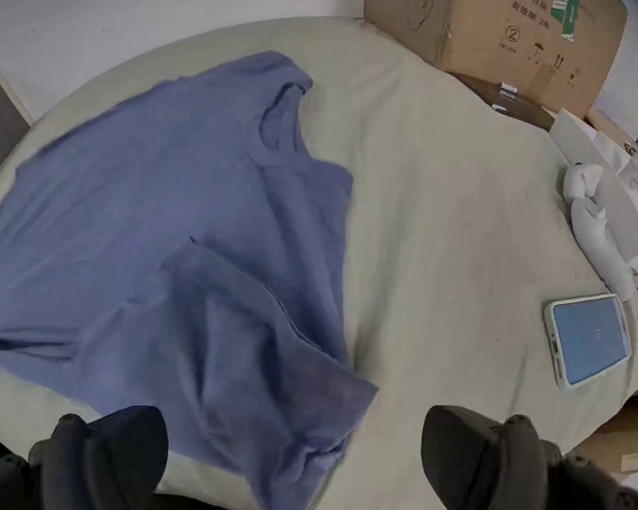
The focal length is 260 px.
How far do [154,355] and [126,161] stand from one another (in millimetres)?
225

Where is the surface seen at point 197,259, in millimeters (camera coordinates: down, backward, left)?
(2, -191, 96)

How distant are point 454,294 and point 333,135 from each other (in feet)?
0.621

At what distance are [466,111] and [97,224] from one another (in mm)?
483

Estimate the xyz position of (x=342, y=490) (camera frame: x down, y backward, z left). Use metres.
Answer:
(0.137, -0.110, -0.019)

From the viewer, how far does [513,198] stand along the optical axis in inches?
8.88

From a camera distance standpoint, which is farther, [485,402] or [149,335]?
[149,335]

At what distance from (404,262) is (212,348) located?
144 millimetres

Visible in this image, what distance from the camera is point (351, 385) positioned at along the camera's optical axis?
0.131 meters

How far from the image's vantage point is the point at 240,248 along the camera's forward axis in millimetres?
182

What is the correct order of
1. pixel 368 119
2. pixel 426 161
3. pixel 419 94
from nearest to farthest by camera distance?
pixel 426 161
pixel 368 119
pixel 419 94

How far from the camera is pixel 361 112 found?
0.915 ft

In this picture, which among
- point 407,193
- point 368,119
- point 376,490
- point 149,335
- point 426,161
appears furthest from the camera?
point 368,119

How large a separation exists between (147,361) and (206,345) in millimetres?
59

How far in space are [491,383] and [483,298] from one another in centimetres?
6.2

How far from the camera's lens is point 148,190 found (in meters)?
0.212

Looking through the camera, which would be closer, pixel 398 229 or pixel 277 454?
pixel 277 454

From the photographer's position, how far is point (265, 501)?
0.324ft

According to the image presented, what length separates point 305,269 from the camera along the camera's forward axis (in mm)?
172

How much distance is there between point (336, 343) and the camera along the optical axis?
0.492 ft

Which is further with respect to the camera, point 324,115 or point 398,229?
point 324,115

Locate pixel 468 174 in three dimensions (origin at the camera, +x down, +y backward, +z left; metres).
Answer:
(-0.086, -0.235, -0.153)

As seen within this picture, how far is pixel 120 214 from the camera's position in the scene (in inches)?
7.83
